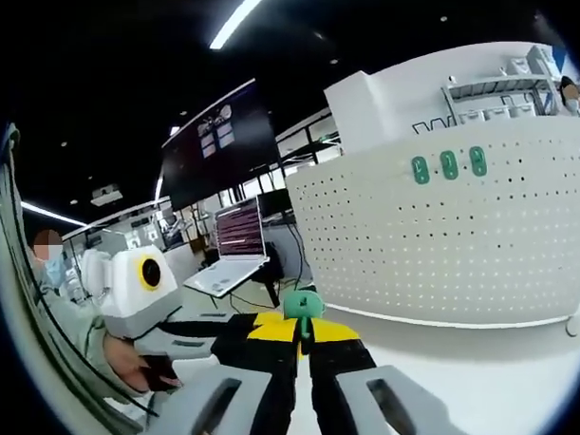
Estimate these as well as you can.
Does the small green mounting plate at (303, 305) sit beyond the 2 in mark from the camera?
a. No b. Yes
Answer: b
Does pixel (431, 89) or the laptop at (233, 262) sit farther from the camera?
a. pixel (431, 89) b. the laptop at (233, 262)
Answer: a
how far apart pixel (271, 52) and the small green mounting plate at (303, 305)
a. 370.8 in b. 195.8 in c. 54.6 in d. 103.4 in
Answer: d
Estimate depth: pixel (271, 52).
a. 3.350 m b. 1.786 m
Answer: b
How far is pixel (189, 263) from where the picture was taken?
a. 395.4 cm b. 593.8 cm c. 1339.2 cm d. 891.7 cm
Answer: a
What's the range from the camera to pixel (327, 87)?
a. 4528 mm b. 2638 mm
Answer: b
